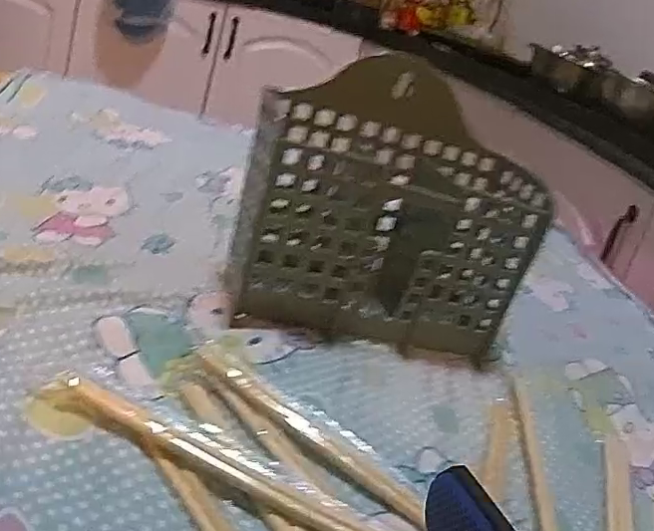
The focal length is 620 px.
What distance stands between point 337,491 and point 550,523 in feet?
0.368

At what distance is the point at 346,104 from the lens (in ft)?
1.219

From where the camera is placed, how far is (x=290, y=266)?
337 millimetres

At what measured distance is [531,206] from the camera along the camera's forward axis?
1.220 feet

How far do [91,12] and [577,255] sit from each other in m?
1.373

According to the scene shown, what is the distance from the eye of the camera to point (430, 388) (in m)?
0.337

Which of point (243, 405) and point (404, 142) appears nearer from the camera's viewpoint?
point (243, 405)

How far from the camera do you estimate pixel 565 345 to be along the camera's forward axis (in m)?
0.459

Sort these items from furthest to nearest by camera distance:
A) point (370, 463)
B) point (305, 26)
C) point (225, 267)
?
point (305, 26)
point (225, 267)
point (370, 463)

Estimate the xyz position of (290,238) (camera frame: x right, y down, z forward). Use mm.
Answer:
(-19, -14, 332)

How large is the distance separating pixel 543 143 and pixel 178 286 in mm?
808

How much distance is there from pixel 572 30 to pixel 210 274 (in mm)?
1706

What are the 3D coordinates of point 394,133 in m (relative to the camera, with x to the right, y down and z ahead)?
(0.045, -0.083, 0.386)

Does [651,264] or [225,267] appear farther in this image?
[651,264]

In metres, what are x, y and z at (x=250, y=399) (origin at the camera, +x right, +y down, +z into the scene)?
(-0.033, 0.060, 0.271)

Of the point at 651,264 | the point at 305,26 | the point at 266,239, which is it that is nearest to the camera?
the point at 266,239

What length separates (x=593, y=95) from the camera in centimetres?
99.2

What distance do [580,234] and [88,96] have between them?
2.308ft

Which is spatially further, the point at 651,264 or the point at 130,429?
the point at 651,264

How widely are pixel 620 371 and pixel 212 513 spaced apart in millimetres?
383

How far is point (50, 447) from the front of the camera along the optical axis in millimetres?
205

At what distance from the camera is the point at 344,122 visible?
14.83 inches

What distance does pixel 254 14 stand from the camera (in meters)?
1.629
